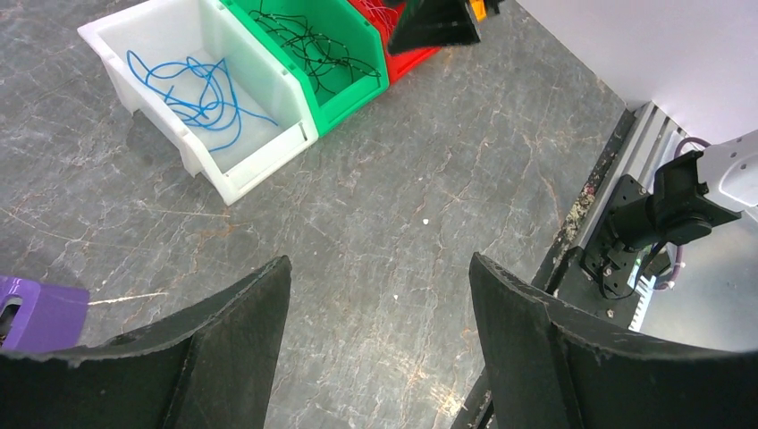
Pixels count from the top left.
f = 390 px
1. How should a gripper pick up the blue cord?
pinch one strand and lift slowly
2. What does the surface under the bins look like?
grey, mottled and stone-like
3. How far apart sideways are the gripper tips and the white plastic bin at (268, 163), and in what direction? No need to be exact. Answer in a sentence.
Laterally, the white plastic bin at (268, 163) lies away from the gripper tips by 111 mm left.
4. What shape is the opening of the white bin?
rectangular
